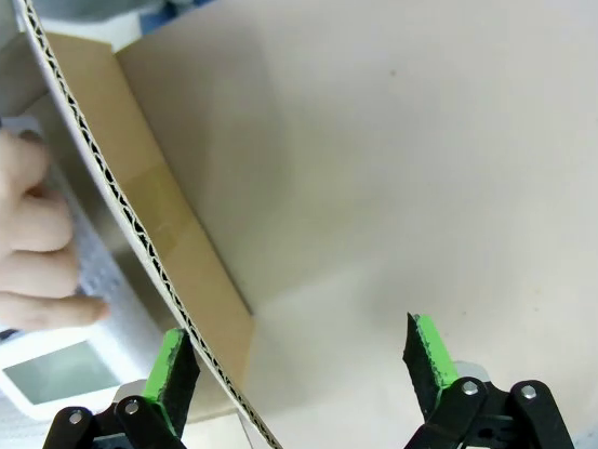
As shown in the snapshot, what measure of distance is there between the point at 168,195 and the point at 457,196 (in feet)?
0.715

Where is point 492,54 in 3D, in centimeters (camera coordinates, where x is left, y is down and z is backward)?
(-14.8, -13.0, -25.9)

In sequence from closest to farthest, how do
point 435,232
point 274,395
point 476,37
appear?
1. point 476,37
2. point 435,232
3. point 274,395

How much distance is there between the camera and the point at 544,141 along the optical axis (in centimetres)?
27.8

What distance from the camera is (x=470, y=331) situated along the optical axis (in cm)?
33.6

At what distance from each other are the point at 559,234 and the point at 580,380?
20.9 centimetres

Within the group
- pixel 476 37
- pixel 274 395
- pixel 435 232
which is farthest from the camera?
pixel 274 395

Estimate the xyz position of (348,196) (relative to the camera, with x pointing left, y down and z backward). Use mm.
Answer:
(-38, -21, -297)

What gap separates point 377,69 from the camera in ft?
0.874

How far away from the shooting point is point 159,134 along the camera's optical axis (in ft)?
0.922

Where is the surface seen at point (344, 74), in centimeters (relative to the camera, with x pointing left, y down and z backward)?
(-3.3, -10.7, -26.8)

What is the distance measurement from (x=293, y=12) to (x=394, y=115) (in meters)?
0.104

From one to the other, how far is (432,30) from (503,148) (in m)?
0.106

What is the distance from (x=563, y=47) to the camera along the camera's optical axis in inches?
9.92

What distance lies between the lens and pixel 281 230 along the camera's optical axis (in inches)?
12.05

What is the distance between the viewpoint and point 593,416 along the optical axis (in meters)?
0.383

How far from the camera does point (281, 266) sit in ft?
1.036

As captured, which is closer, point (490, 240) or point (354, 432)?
point (490, 240)

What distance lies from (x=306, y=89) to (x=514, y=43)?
169mm

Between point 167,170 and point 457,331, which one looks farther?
point 457,331

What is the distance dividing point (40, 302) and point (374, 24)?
275mm

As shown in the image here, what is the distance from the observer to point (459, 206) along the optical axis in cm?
29.8

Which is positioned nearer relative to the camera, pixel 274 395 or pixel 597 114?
pixel 597 114
